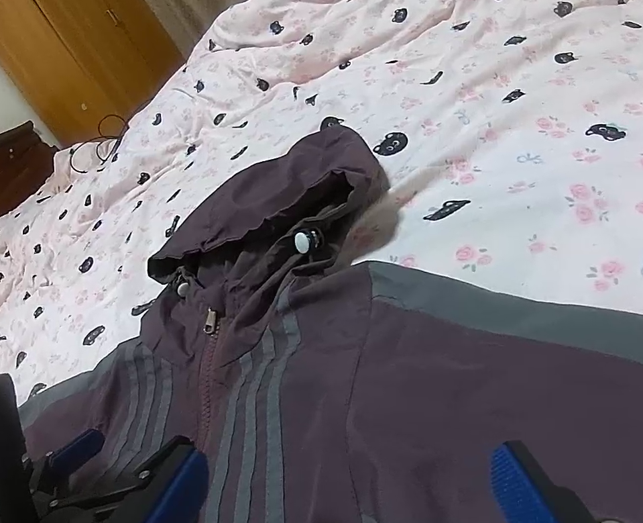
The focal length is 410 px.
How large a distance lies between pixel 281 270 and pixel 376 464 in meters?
0.151

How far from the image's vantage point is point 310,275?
0.845ft

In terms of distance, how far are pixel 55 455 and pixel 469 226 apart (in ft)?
1.065

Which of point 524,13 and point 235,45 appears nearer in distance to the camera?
point 524,13

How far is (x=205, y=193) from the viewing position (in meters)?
0.529

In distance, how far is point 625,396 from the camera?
118 millimetres

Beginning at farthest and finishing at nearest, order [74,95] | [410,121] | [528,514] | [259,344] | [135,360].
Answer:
[74,95] > [410,121] > [135,360] > [259,344] > [528,514]

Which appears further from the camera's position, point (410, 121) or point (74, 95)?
point (74, 95)

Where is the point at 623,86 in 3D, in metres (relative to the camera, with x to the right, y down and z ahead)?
(0.267, -0.178, 0.281)

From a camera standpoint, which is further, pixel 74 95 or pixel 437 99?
pixel 74 95

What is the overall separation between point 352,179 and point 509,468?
0.643 ft

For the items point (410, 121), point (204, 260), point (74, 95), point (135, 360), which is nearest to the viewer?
point (135, 360)

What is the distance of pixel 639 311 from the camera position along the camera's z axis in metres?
0.152

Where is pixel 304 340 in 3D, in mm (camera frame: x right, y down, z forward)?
(-9, 41, 217)

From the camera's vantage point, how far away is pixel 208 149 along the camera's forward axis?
0.720 m

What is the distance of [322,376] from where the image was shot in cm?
18.9

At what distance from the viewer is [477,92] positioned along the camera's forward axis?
0.378 metres

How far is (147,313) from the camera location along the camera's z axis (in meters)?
0.316

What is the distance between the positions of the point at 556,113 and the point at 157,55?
2.097 m

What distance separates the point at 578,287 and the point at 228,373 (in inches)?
7.86

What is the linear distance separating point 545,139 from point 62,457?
0.427 meters

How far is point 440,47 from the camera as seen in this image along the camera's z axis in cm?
52.0

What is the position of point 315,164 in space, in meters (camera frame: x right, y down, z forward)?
(-0.006, -0.084, 0.351)
